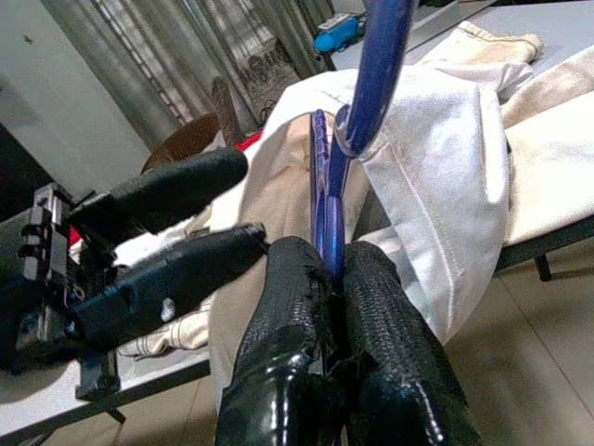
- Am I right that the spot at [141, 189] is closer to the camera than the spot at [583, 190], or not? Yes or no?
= yes
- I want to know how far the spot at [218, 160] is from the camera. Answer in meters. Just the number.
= 0.181
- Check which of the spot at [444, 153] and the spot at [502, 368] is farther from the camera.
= spot at [502, 368]
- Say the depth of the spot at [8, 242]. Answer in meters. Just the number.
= 0.138
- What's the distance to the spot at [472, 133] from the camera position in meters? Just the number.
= 0.220
